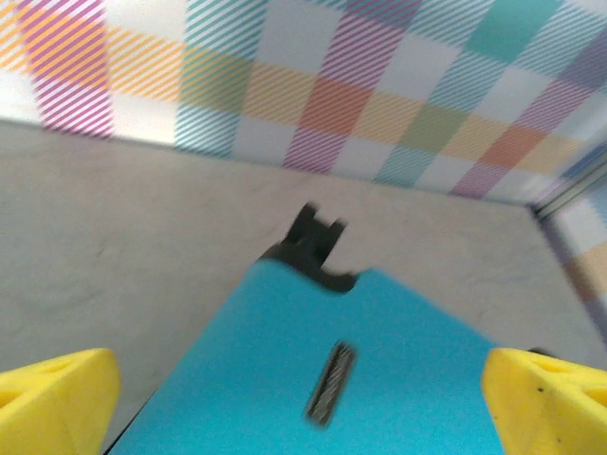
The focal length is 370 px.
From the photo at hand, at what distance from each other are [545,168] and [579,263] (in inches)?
8.40

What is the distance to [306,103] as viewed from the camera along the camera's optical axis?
0.538 metres

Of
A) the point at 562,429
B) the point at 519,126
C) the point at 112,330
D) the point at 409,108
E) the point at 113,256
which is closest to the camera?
the point at 562,429

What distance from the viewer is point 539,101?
1.922 ft

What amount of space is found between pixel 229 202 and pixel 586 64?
22.09 inches

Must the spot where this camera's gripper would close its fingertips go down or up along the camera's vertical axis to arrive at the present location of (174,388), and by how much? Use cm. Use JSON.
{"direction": "down", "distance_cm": 5.2}

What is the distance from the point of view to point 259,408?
0.203 m

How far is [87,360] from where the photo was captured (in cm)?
8.1

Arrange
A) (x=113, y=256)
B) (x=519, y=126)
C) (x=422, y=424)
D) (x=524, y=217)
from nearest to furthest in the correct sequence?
1. (x=422, y=424)
2. (x=113, y=256)
3. (x=519, y=126)
4. (x=524, y=217)

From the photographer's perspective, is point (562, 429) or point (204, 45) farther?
point (204, 45)

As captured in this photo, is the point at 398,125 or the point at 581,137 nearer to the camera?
the point at 398,125

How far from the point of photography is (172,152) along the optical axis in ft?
1.847

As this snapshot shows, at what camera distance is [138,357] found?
38.9 centimetres

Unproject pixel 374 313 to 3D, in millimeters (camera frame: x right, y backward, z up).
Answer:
(54, -263, -60)

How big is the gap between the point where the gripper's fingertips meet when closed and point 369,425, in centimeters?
15.1

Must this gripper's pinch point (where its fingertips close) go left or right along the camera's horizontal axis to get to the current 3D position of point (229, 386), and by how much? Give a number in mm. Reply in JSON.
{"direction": "left", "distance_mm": 39}

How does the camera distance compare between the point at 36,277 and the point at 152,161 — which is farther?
the point at 152,161

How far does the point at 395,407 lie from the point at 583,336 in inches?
23.13

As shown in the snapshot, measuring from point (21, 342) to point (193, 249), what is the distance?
20.1 cm

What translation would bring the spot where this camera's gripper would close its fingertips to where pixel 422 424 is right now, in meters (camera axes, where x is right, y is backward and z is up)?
(0.075, -0.132, -0.084)

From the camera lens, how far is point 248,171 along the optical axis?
592 mm

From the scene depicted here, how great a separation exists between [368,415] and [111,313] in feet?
1.016

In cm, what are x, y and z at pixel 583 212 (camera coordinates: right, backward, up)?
(58.6, -75.6, 3.3)

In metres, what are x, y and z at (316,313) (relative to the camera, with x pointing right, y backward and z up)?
(0.012, -0.248, -0.056)

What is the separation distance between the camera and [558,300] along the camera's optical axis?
658 mm

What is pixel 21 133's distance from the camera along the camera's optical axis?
1.630ft

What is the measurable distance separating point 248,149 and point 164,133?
0.416 ft
